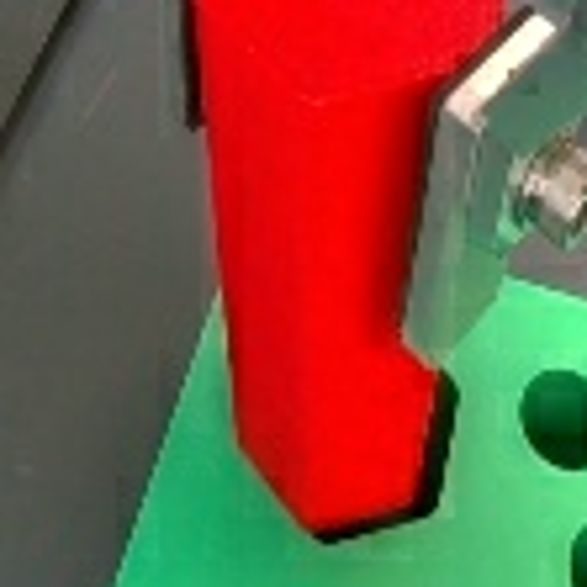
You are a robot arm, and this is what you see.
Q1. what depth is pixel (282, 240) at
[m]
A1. roughly 0.132 meters

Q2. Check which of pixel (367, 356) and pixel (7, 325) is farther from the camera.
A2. pixel (7, 325)

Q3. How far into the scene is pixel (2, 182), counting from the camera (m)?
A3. roughly 0.318 meters

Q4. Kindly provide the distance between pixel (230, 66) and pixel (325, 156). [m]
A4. roughly 0.019 meters

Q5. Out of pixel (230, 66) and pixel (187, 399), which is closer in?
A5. pixel (230, 66)

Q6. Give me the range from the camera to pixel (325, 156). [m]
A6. roughly 0.117 meters

